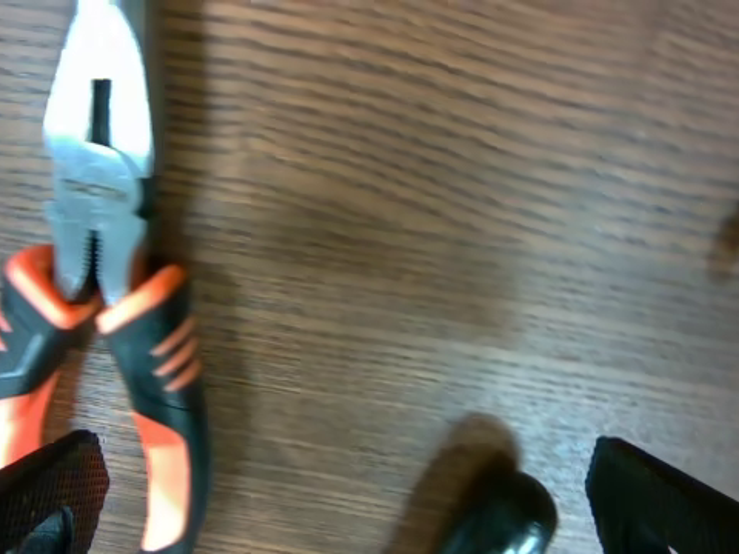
what in-plane offset gets the end effector aligned with the pliers at (x=88, y=276) in the wrist cam view
Options: right by 50 mm, then up by 31 mm | right by 50 mm, then down by 31 mm | left by 50 mm, then up by 31 mm | left by 50 mm, then down by 31 mm
left by 50 mm, then up by 31 mm
How far to go forward till I'm level with the pliers at (x=88, y=276)?
Options: 16 mm | 28 mm
16 mm
